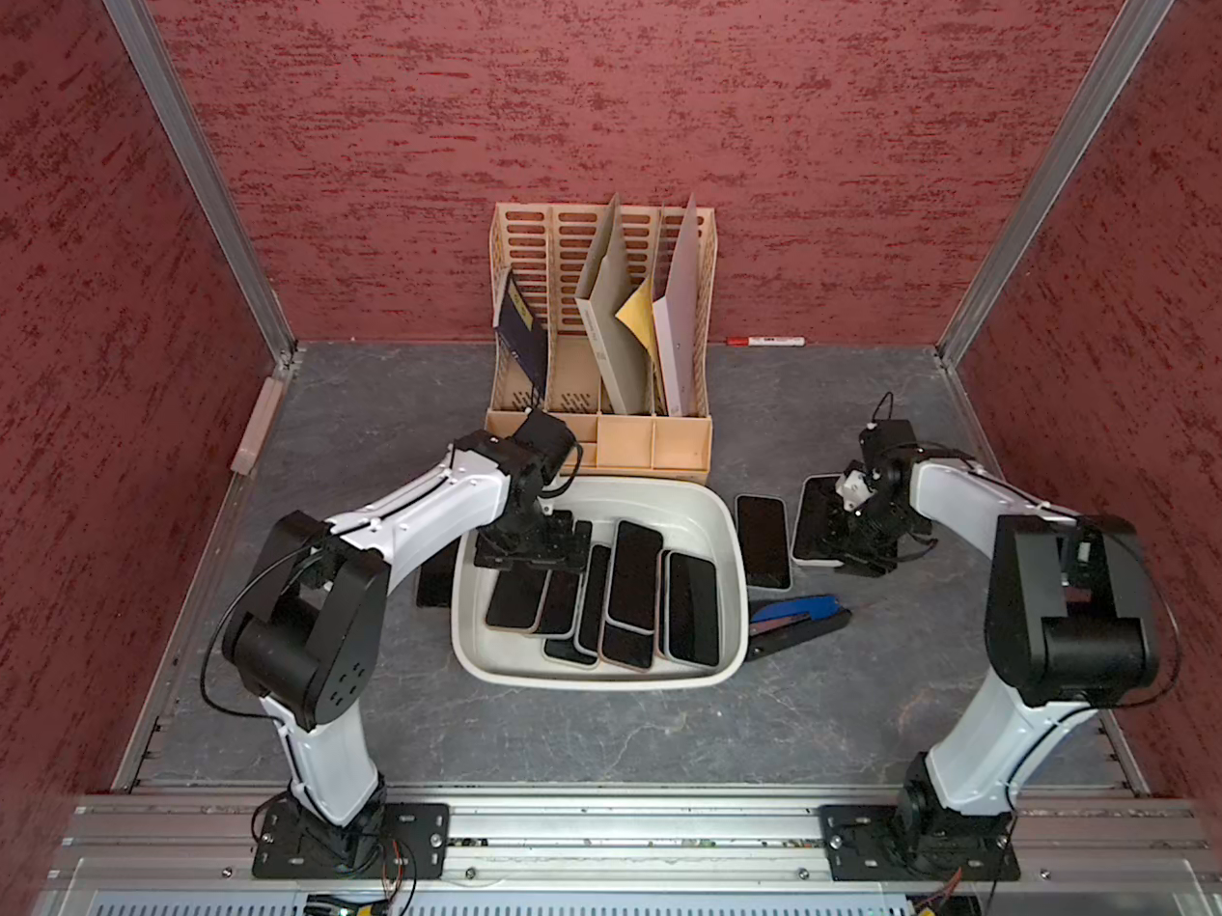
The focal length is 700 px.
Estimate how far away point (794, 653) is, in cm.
88.9
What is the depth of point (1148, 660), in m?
0.495
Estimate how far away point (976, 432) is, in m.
1.193
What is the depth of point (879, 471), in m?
0.752
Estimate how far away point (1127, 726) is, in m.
0.870
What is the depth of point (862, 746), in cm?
82.5
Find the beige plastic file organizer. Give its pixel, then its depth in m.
(605, 438), 1.043 m
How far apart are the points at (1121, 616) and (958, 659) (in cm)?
42.9
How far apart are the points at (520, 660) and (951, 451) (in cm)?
55.9
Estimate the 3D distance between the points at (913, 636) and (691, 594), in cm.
29.0
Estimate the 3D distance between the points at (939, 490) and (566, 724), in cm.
50.0
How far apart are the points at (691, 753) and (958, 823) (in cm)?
28.2
